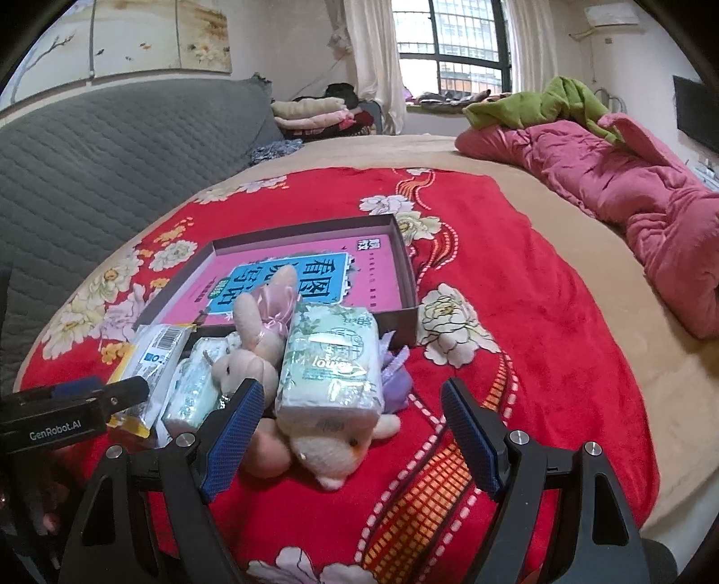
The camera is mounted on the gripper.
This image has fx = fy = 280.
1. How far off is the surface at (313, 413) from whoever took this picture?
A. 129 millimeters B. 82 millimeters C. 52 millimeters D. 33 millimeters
A
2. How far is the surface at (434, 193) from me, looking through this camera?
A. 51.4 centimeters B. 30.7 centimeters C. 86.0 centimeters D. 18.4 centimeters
A
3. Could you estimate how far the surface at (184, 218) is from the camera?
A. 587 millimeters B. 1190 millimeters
A
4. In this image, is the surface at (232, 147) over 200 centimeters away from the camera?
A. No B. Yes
A
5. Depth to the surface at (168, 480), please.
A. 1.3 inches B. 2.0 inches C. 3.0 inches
B
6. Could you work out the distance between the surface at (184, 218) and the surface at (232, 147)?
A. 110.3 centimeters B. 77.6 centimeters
B
